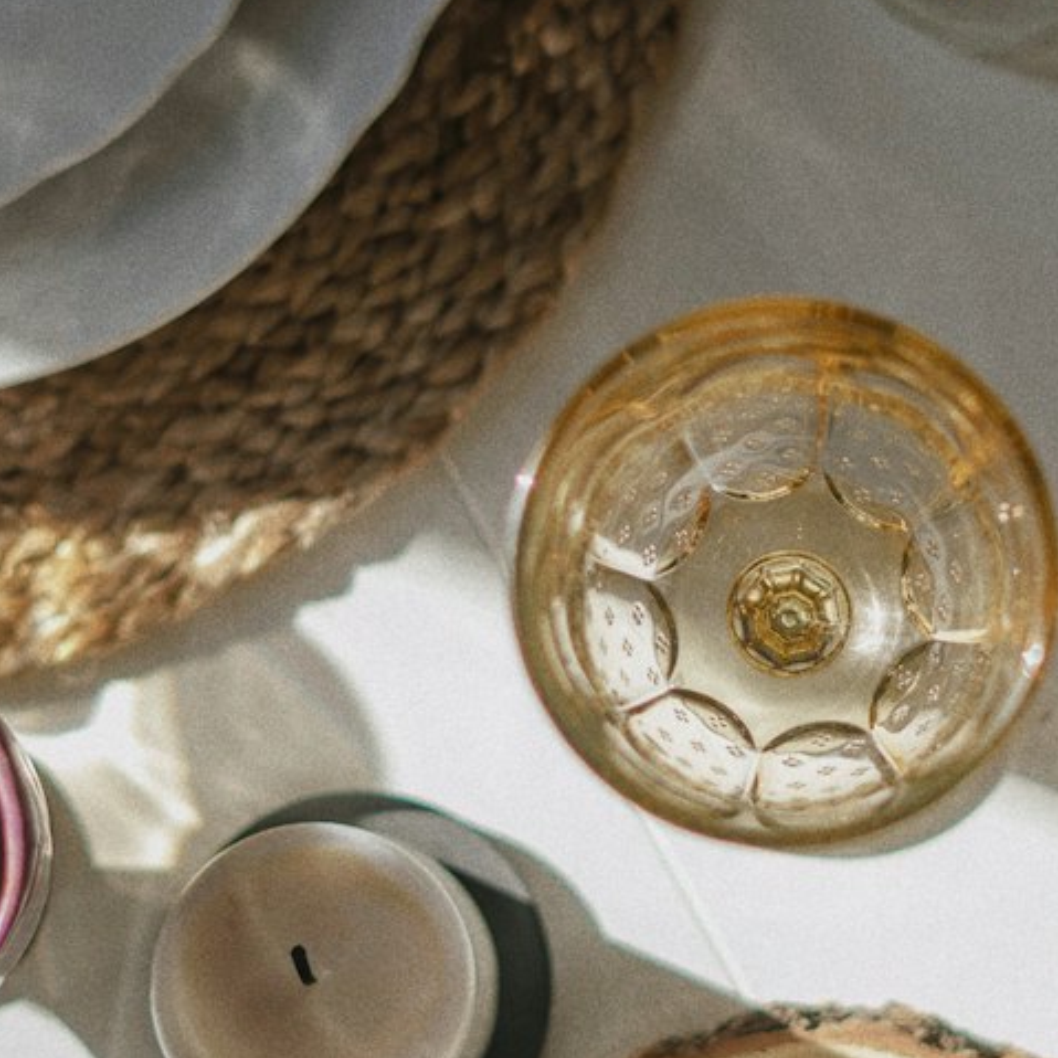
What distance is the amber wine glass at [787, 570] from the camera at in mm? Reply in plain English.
The depth is 630 millimetres.
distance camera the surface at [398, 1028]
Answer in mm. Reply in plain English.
Looks like 637 millimetres.
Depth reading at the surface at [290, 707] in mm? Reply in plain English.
Estimated at 648 millimetres.
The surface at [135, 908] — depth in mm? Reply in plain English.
The depth is 650 millimetres.
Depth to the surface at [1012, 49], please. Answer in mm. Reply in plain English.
Maybe 642 millimetres.
